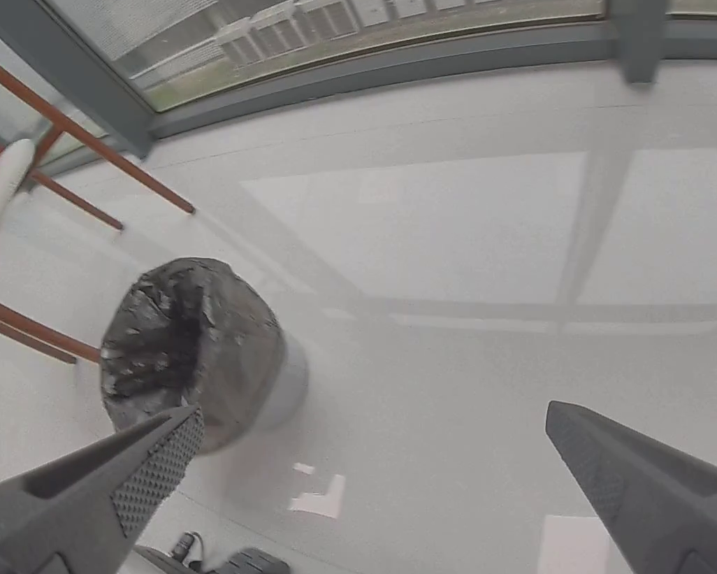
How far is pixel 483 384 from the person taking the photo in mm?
464

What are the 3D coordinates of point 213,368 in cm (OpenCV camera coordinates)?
(-15.1, 8.7, 36.7)

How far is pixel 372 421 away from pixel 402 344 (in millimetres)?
121

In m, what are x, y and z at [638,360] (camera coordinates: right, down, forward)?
(0.344, 0.102, 0.380)

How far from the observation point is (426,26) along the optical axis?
2.070 ft

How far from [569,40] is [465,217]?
41.7 cm

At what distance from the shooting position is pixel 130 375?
436 mm

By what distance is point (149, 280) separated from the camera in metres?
0.471

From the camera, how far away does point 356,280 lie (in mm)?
606

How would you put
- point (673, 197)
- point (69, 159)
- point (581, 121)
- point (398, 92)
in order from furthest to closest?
1. point (69, 159)
2. point (398, 92)
3. point (581, 121)
4. point (673, 197)

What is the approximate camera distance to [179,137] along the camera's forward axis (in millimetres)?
1071

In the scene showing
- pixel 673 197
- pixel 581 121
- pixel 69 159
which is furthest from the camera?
pixel 69 159

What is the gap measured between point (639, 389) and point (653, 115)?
18.01 inches

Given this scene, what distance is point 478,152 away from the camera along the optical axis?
58.9 centimetres

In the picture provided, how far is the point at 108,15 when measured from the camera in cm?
71.1

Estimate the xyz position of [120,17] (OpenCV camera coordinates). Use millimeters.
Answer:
(-670, -708, 719)

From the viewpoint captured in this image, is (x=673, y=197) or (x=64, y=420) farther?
(x=64, y=420)

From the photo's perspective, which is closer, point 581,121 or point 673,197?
point 673,197

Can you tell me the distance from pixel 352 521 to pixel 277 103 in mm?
923

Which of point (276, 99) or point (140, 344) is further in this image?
point (276, 99)

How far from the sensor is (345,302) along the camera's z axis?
1.977 ft

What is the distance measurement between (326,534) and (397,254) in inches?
17.26

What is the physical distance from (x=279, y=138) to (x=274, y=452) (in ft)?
2.261
